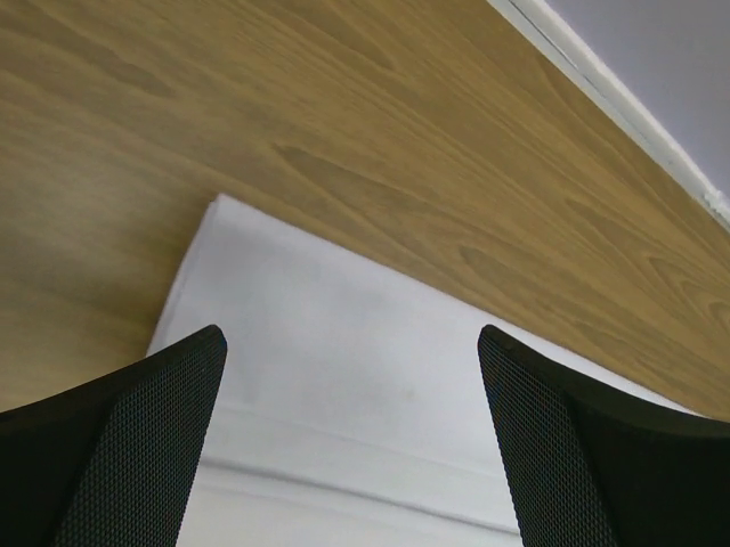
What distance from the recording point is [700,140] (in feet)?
1.079

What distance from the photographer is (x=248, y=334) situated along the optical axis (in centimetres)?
22.5

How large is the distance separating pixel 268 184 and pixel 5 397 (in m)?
0.147

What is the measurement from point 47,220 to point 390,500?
0.762 ft

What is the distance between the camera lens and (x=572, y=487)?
8.2 cm

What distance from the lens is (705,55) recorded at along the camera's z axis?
0.266m

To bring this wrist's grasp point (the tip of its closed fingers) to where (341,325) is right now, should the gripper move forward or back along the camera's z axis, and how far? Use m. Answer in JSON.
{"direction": "forward", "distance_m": 0.096}

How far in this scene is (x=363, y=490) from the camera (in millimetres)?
259

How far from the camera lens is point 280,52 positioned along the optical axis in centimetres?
22.0

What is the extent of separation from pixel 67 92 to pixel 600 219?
322 mm

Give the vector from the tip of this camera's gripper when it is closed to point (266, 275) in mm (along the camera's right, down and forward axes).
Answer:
(-45, -21, 77)

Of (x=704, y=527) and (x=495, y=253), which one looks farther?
(x=495, y=253)

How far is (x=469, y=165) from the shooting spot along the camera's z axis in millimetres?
269

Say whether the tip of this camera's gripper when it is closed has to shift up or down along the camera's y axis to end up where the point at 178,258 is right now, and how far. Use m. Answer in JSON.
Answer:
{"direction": "up", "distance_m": 0.029}

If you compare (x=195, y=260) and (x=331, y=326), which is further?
(x=331, y=326)

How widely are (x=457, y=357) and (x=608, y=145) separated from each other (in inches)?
7.34

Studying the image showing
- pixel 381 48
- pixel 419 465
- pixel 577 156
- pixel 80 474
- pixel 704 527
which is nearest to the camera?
pixel 704 527

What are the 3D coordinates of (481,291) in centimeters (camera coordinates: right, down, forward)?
(7.1, 0.8, 28.0)

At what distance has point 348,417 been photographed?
25.1 cm

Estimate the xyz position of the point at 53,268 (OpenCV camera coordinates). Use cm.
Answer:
(-13.6, -0.5, 19.0)

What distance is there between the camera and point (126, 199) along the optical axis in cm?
19.9

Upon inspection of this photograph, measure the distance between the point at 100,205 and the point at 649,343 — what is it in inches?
15.04

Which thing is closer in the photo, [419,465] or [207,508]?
[207,508]

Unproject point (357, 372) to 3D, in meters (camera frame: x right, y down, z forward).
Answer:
(-0.006, 0.052, 0.251)

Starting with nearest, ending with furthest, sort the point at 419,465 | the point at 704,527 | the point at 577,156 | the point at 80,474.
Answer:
the point at 704,527, the point at 80,474, the point at 419,465, the point at 577,156

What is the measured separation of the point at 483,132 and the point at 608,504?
0.783 ft

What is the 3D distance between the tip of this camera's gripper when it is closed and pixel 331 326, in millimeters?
95
